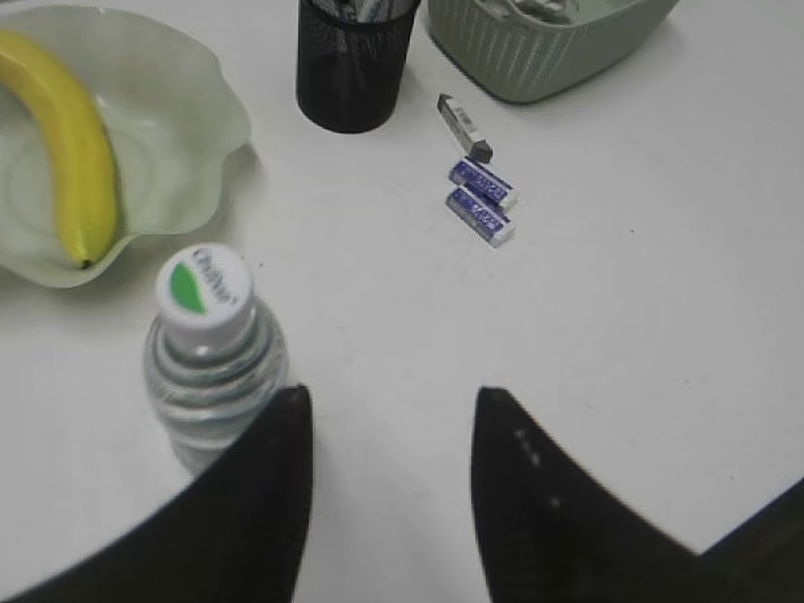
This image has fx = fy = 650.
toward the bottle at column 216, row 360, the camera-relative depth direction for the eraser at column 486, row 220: closer
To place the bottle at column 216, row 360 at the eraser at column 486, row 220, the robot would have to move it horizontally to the right in the image.
